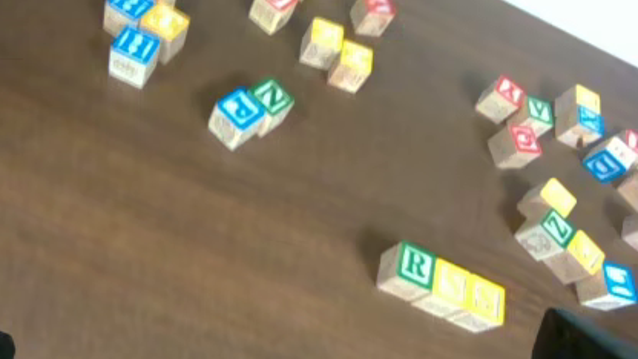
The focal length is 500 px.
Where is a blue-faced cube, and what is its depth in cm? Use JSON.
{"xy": [235, 118], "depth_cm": 38.1}
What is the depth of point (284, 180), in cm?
40.4
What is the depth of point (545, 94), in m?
0.57
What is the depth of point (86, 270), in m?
0.32
